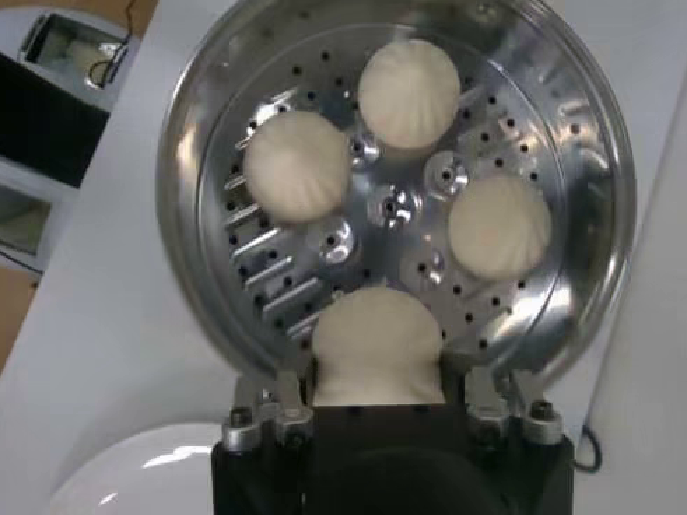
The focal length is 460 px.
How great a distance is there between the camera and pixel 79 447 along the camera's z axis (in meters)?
0.468

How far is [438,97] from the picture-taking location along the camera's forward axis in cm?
31.3

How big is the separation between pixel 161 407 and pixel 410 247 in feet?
1.019

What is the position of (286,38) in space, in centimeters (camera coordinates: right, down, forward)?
(-4.2, -16.1, 34.3)

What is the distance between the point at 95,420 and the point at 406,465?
1.459 ft

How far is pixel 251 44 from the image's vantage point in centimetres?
31.9

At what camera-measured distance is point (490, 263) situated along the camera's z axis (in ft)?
1.051

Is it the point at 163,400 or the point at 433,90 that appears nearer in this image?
the point at 433,90

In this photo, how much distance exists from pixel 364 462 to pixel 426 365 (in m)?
0.096

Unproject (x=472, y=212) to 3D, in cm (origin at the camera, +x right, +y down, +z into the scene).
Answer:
(9.2, -3.2, 32.5)

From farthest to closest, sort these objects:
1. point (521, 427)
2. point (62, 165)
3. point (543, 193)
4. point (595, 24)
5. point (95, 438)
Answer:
point (62, 165) > point (595, 24) > point (95, 438) > point (543, 193) > point (521, 427)

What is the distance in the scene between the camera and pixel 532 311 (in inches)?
13.61

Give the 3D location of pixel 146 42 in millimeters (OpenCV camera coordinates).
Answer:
(-211, -231, 508)

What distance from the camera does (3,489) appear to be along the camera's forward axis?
46.2cm

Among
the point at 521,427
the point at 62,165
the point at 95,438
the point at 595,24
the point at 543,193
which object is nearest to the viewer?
the point at 521,427

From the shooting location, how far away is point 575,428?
491mm

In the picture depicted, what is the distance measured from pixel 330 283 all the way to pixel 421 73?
0.161m

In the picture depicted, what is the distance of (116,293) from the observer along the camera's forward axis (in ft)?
1.586

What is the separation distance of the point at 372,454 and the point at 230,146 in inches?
10.77

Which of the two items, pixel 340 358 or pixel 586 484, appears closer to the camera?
pixel 340 358

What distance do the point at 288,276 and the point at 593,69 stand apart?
0.252 meters

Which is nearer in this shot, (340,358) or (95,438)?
(340,358)

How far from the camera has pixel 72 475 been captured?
1.526 ft
